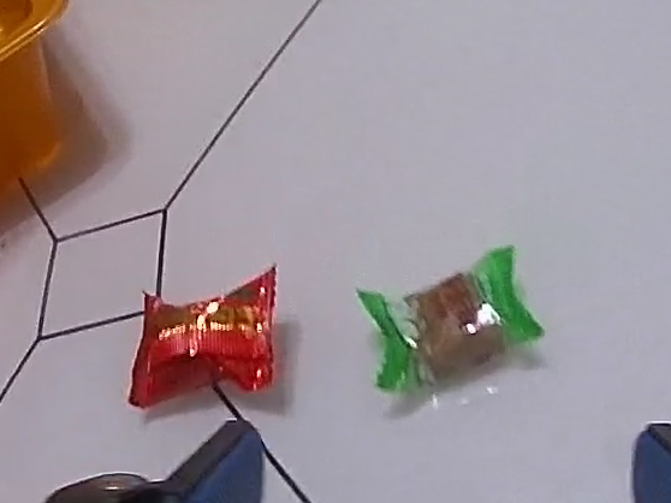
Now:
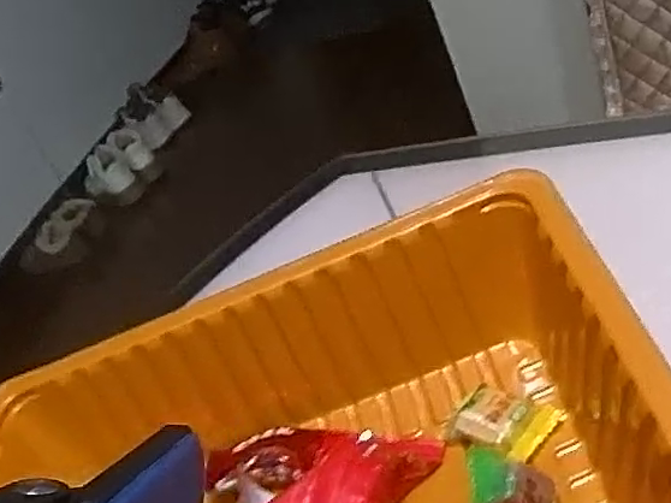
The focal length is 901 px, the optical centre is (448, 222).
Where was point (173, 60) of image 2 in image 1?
out of view
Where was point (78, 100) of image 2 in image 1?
out of view
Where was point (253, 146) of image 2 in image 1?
out of view
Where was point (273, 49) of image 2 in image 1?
out of view
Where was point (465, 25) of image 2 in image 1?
out of view
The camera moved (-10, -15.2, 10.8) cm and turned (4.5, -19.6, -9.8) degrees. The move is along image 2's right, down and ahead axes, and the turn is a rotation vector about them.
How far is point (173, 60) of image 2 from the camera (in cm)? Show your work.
Match in image 1: out of view, so can't triangulate
Estimated depth ≈ 272.5 cm
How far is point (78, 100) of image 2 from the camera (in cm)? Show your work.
Match in image 1: out of view, so can't triangulate
Estimated depth ≈ 233.3 cm
